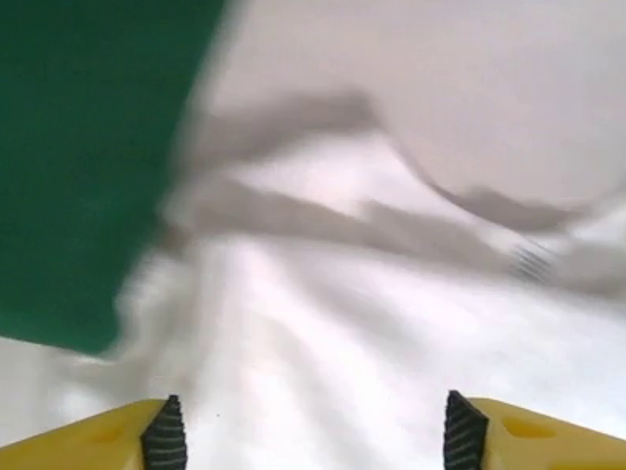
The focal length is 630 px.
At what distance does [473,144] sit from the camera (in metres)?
0.235

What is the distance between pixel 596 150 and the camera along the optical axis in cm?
26.1

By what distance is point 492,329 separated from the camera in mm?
251

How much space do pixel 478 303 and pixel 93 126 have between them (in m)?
0.157

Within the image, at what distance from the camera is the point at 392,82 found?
217mm

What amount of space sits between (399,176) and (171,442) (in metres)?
0.151

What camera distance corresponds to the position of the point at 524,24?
0.237 meters

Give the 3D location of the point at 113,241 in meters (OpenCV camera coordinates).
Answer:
(-0.056, 0.002, 0.175)

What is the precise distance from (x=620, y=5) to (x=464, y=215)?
0.378 ft

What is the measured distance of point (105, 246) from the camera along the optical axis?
17.2 cm

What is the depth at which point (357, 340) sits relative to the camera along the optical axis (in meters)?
0.226

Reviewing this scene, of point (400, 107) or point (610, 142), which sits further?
point (610, 142)

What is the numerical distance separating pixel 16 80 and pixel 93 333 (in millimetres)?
71

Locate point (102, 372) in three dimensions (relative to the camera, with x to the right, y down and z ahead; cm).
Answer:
(-6.5, 4.2, 19.4)

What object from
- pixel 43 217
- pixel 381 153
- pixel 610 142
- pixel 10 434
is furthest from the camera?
pixel 610 142

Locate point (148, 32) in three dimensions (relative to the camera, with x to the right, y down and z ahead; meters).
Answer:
(-0.046, -0.056, 0.170)

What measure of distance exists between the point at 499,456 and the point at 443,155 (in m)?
0.169

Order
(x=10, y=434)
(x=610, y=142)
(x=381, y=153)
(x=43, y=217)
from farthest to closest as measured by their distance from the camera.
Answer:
(x=610, y=142) → (x=381, y=153) → (x=10, y=434) → (x=43, y=217)

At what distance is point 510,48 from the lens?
0.236 m

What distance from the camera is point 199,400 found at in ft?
0.680

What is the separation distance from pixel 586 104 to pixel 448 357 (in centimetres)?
11.8

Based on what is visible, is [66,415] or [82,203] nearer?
[82,203]

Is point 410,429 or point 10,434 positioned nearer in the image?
point 10,434
